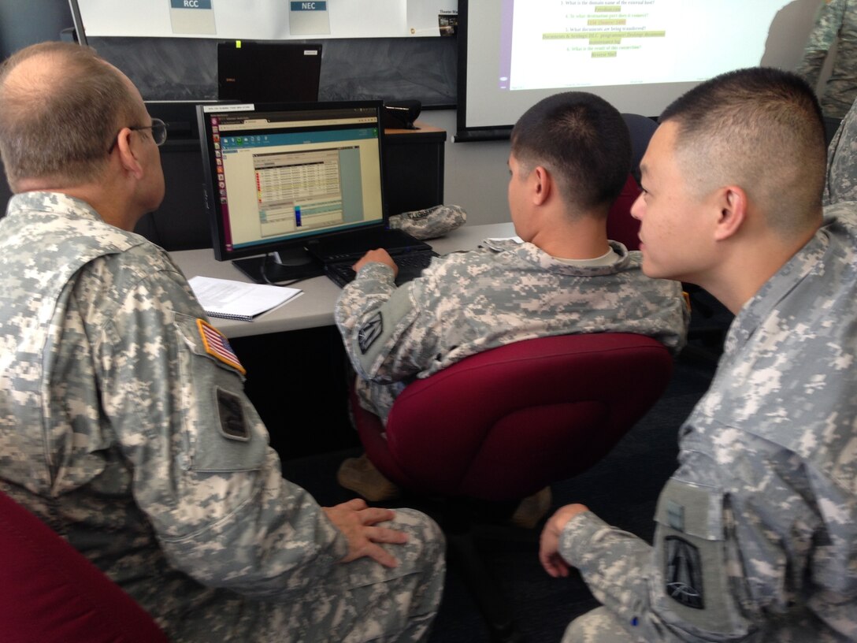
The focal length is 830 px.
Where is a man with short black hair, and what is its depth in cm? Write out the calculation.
Location: (513, 273)
Opposite edges: (338, 476), (629, 167)
Apparent size = √((629 − 338)² + (476 − 167)²) = 424 px
Physical size ≈ 85.8 cm
Depth = focal length × physical size / apparent size = 830 × 85.8 / 424 = 168.0 cm
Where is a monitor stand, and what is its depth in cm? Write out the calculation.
Location: (280, 266)
Opposite edges: (236, 268), (323, 265)
Apparent size = √((323 − 236)² + (268 − 265)²) = 87 px
Physical size ≈ 22.3 cm
Depth = focal length × physical size / apparent size = 830 × 22.3 / 87 = 212.7 cm
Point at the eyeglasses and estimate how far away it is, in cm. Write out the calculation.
Location: (155, 133)
Opposite edges: (107, 150), (165, 128)
Apparent size = √((165 − 107)² + (150 − 128)²) = 62 px
Physical size ≈ 11.5 cm
Depth = focal length × physical size / apparent size = 830 × 11.5 / 62 = 154.0 cm
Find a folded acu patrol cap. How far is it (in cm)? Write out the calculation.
Location: (429, 221)
Opposite edges: (390, 225), (466, 217)
Apparent size = √((466 − 390)² + (225 − 217)²) = 76 px
Physical size ≈ 22.4 cm
Depth = focal length × physical size / apparent size = 830 × 22.4 / 76 = 244.6 cm
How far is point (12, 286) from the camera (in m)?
1.25
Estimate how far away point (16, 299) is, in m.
1.24
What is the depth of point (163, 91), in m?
3.19
